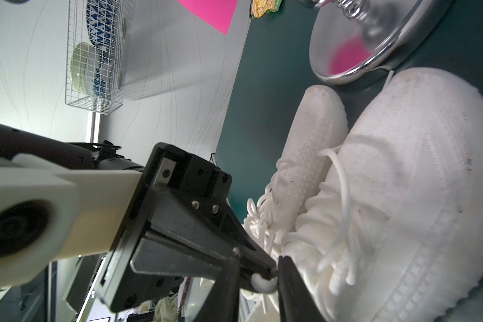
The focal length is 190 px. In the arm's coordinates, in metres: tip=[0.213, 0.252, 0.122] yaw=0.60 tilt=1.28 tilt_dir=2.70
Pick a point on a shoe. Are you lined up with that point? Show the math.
Shoe: at (394, 243)
Going straight down, the gripper lands at: (255, 268)
Gap right in the picture ≈ 0.036 m
Gap up in the picture ≈ 0.013 m
Picture right, in the arm's axes = (cos(yaw), sin(yaw)) = (cos(0.60), sin(0.60)) = (0.825, 0.565)
Picture up, in the arm's axes = (-sin(yaw), cos(yaw)) = (-0.565, 0.825)
Move = gap right × picture right + gap up × picture up = 0.036 × (0.825, 0.565) + 0.013 × (-0.565, 0.825) = (0.022, 0.031) m
New position = tip + move = (0.213, 0.252) + (0.022, 0.031) = (0.235, 0.283) m
Length of the move = √(0.022² + 0.031²) = 0.038 m
Lined up (within 0.02 m)? 0.038 ≥ 0.02, so no
